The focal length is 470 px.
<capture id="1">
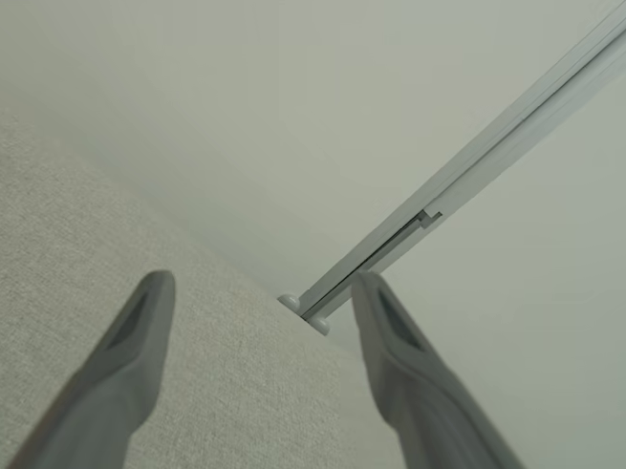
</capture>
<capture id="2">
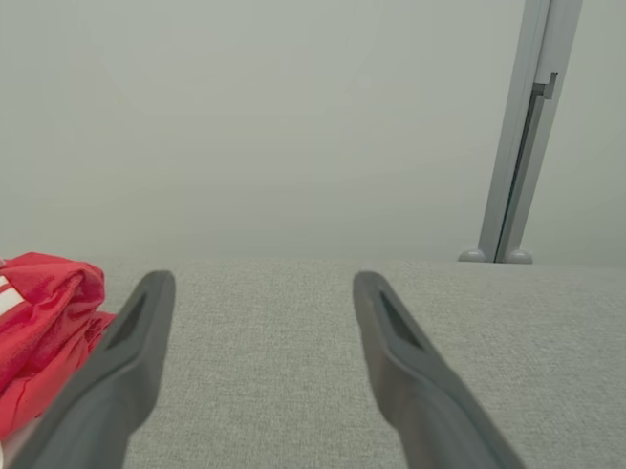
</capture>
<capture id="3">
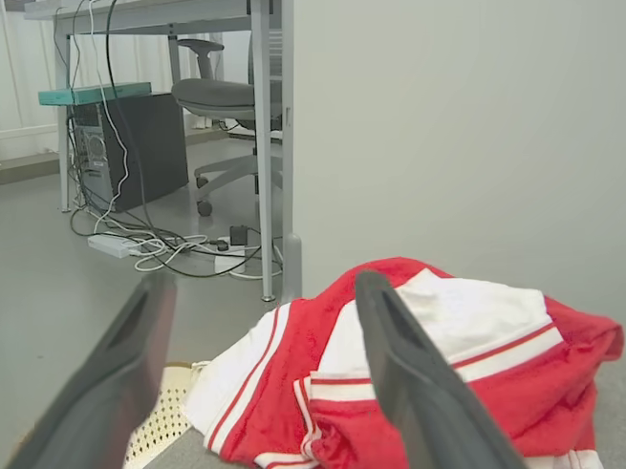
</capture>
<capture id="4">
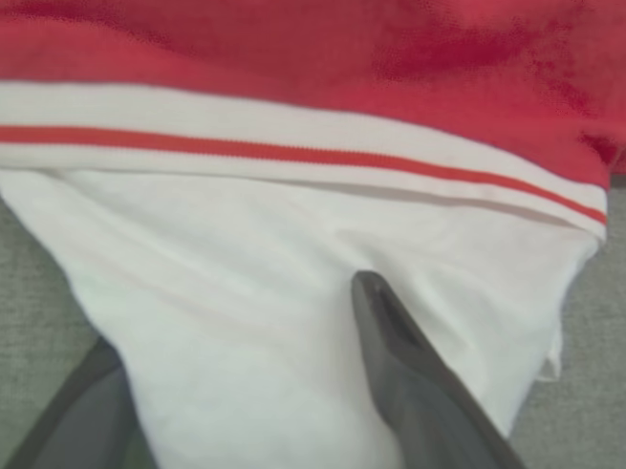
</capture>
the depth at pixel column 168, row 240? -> approximately 105 millimetres
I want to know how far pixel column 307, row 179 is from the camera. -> approximately 127 millimetres
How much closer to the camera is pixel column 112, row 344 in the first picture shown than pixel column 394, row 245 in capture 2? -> 668 millimetres
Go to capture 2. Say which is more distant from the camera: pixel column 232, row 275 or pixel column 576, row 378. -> pixel column 232, row 275
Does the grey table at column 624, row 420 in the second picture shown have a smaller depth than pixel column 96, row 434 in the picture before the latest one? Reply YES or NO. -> NO
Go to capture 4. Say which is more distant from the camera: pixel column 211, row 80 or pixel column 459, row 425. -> pixel column 211, row 80
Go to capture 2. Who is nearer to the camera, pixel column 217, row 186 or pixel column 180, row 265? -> pixel column 180, row 265
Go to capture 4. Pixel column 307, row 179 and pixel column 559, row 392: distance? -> approximately 100 millimetres
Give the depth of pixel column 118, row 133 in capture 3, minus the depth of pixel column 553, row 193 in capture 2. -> 1093 millimetres
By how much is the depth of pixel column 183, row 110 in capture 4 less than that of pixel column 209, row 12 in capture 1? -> 488 millimetres
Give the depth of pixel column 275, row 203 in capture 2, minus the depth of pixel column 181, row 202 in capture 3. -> -1270 millimetres
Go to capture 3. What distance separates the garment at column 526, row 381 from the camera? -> approximately 290 millimetres
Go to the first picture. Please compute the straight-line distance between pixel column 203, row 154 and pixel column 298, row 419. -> approximately 456 millimetres
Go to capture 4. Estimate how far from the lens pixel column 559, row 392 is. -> approximately 143 millimetres
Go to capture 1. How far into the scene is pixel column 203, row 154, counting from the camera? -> approximately 683 millimetres
